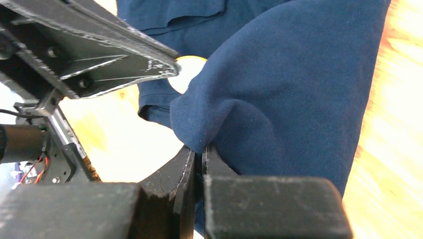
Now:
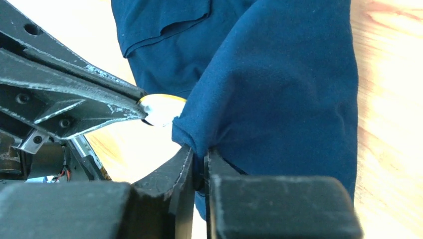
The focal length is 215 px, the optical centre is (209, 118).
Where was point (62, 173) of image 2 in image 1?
[40, 159]
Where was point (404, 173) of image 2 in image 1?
[402, 199]
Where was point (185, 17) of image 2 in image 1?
[197, 11]
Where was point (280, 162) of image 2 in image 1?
hidden
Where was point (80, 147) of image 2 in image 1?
[62, 133]
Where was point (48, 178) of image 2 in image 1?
[22, 162]
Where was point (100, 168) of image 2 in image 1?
[83, 157]
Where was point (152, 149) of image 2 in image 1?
[145, 145]
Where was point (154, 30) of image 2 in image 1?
[160, 19]
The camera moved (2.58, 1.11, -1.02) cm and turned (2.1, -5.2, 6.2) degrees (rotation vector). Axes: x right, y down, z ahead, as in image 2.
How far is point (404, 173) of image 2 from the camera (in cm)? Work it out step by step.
In image 1: (402, 199)
Lens distortion: small
Corrected for the turn = (402, 199) rotated by (-2.1, 5.2, -6.2) degrees = (453, 191)
Parallax in x = 453 - 404 = 49 px
Pixels from centre = 453 - 209 = 244 px
Depth = (focal length · move right - pixels from centre · move ahead) / parallax = (215 · 2.58 - 244 · (-1.02)) / 49 = (554.7 - (-248.88)) / 49 = 803.58 / 49 = 16.4 cm
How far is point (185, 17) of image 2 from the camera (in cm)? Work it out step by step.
In image 1: (197, 11)
Lens distortion: small
Corrected for the turn = (197, 11) rotated by (-2.1, 5.2, -6.2) degrees = (206, 22)
Parallax in x = 206 - 185 = 21 px
Pixels from centre = 206 - 209 = -3 px
Depth = (focal length · move right - pixels from centre · move ahead) / parallax = (215 · 2.58 - (-3) · (-1.02)) / 21 = (554.7 - 3.06) / 21 = 551.64 / 21 = 26.3 cm
